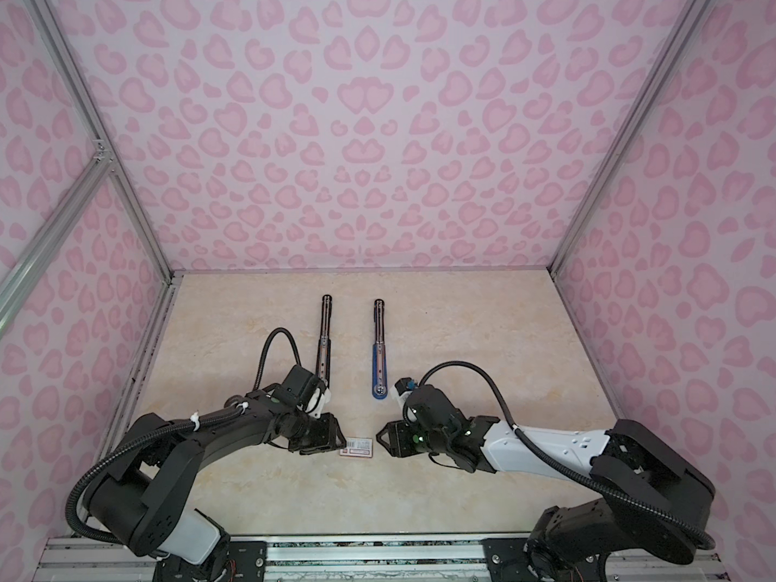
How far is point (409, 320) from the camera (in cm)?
111.2
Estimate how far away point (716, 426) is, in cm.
76.2
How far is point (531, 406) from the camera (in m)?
0.96
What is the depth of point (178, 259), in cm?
122.6
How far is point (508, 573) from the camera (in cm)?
73.3
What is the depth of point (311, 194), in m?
1.06
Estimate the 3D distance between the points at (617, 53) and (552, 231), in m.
0.46
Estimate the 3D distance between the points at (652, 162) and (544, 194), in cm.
23.3
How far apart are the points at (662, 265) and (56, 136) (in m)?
1.28
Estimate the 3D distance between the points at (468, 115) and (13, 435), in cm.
110.0
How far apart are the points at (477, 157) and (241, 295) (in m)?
0.73
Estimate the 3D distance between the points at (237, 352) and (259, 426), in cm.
46.2
